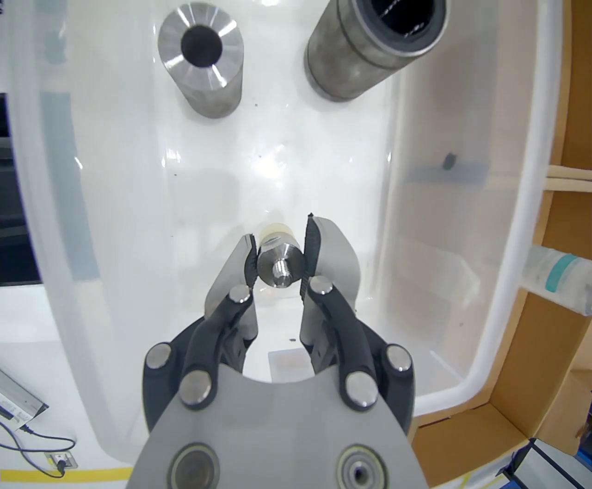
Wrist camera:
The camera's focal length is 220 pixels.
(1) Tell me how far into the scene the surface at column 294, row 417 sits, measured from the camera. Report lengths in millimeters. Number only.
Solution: 52
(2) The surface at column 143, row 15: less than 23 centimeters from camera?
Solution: yep
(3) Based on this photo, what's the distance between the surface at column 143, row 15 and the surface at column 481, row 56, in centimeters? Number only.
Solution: 19.4
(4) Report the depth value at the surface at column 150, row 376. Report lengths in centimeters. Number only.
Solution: 6.3
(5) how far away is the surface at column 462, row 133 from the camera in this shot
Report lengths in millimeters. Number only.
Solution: 116
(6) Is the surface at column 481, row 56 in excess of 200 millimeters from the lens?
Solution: nope
